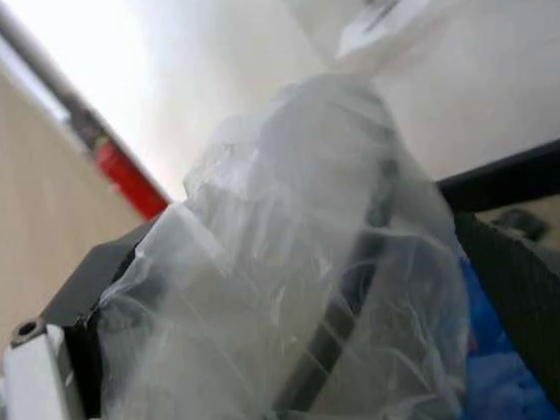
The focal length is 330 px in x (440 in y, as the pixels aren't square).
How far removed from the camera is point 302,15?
35.5cm

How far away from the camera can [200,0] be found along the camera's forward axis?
459 millimetres

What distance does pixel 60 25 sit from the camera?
2.166ft

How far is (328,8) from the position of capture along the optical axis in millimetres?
346

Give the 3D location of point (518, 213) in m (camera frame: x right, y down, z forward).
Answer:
(0.281, 0.003, 0.380)

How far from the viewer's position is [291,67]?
0.45 meters

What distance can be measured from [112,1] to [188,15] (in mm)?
166

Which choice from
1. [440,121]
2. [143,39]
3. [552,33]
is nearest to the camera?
[552,33]

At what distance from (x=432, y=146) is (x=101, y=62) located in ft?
2.10

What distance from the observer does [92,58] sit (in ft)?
2.22

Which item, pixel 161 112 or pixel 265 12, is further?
pixel 161 112

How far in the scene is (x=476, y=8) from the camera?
0.31 metres

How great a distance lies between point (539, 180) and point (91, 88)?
84.1 cm

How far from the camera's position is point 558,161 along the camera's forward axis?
34.0 cm

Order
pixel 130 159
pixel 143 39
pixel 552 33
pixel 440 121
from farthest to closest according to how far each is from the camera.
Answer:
1. pixel 130 159
2. pixel 143 39
3. pixel 440 121
4. pixel 552 33

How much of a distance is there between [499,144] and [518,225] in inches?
2.95

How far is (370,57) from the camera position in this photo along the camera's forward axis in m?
0.36

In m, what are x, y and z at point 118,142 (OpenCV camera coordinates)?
(-0.416, -0.130, 0.841)

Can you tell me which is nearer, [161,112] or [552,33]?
[552,33]

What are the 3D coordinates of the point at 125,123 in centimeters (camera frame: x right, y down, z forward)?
(-36.2, -15.2, 76.4)

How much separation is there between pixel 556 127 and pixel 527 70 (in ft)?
0.19

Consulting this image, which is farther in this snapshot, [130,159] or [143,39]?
[130,159]

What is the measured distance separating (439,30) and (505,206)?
186 millimetres
